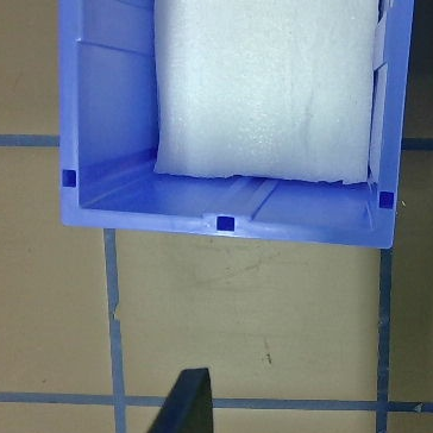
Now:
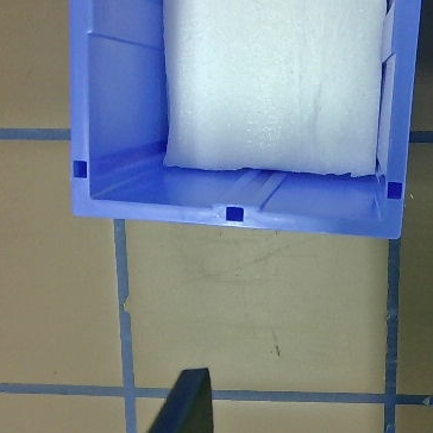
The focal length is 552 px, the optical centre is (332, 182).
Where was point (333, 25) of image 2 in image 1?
[325, 33]
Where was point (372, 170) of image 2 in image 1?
[364, 178]
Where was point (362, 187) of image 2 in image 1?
[354, 195]
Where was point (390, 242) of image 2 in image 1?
[382, 251]
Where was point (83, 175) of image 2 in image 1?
[73, 184]
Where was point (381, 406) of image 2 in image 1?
[372, 413]
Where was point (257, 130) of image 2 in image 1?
[248, 137]
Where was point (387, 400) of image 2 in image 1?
[378, 407]
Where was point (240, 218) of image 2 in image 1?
[231, 227]
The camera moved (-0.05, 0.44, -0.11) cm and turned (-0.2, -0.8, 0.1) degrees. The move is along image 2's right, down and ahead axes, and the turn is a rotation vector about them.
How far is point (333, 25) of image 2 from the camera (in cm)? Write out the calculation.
Same point in image 1: (325, 33)
Lens distortion: small
Corrected for the turn = (325, 33) rotated by (0.2, 0.8, -0.1) degrees = (332, 31)
Shift in y = 31 - 25 = 6 px, too small to triangulate
Depth ~ 41.5 cm
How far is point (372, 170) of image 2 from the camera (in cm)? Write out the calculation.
Same point in image 1: (364, 178)
Lens distortion: small
Corrected for the turn = (364, 178) rotated by (0.2, 0.8, -0.1) degrees = (372, 176)
Shift in y = 176 - 170 = 6 px, too small to triangulate
Depth ~ 43.2 cm
